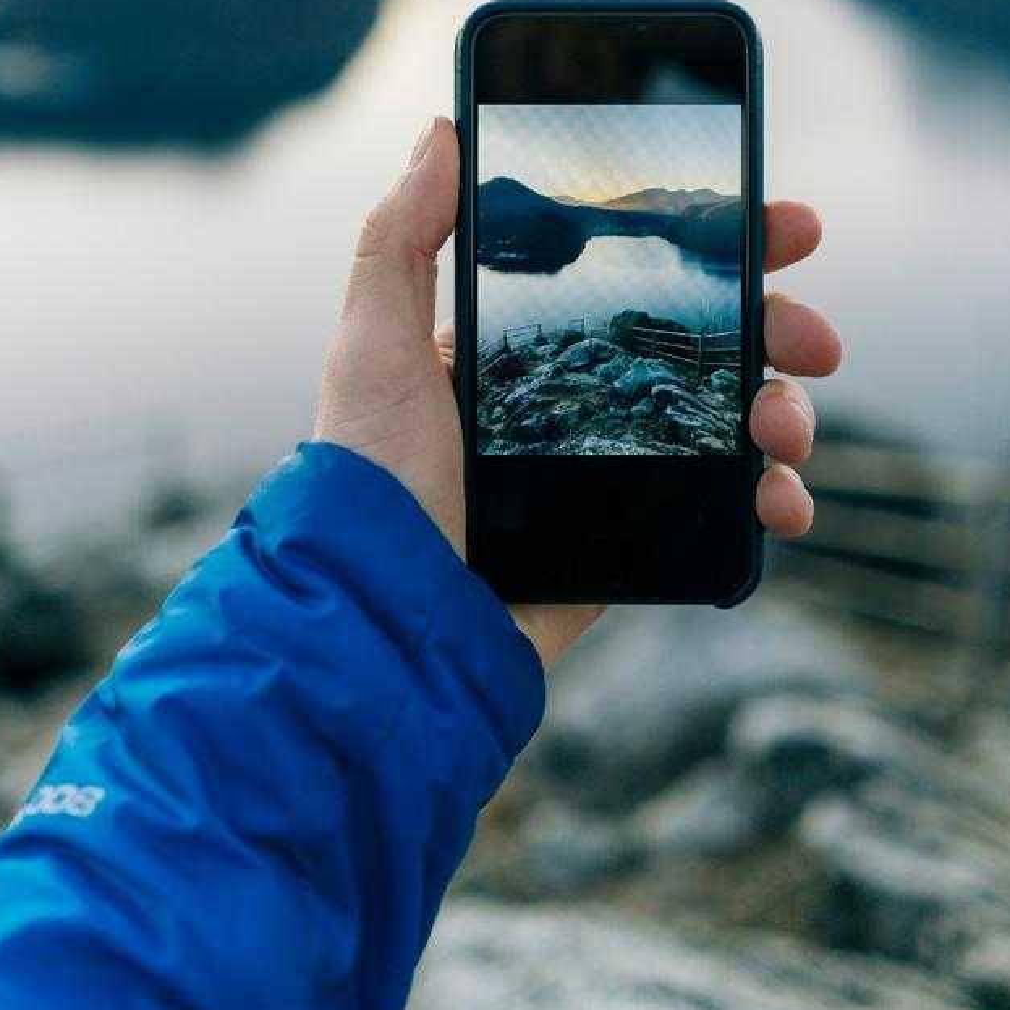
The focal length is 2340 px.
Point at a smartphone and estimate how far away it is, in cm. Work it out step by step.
Location: (607, 297)
Edges: (607, 0), (614, 599)
Size in the image = √((614 - 607)² + (599 - 0)²) = 599 px
Actual size ≈ 15.5 cm
Depth = focal length × actual size / size in the image = 2340 × 15.5 / 599 = 60.6 cm
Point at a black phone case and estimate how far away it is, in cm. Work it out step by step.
Location: (751, 227)
Edges: (570, 0), (700, 599)
Size in the image = √((700 - 570)² + (599 - 0)²) = 613 px
Actual size ≈ 15.8 cm
Depth = focal length × actual size / size in the image = 2340 × 15.8 / 613 = 60.3 cm
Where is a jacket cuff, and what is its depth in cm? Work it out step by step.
Location: (400, 580)
Edges: (280, 468), (539, 712)
Size in the image = √((539 - 280)² + (712 - 468)²) = 356 px
Actual size ≈ 8.1 cm
Depth = focal length × actual size / size in the image = 2340 × 8.1 / 356 = 53.2 cm
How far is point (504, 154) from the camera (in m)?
0.607
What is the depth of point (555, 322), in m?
0.606
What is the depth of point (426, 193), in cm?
59.7
